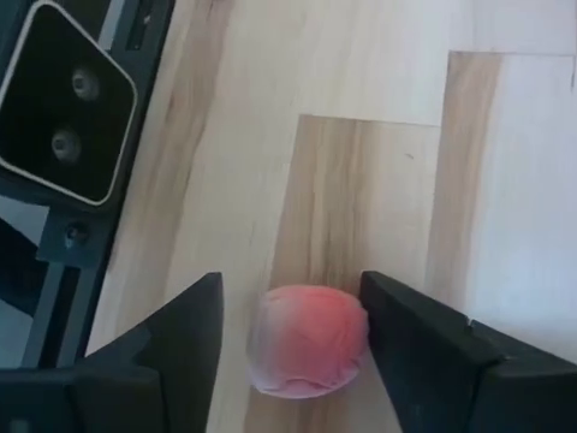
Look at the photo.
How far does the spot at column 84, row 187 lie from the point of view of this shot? 10.7 cm
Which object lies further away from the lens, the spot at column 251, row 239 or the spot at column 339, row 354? The spot at column 251, row 239
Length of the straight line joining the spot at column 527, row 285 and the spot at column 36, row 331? 14.5 cm
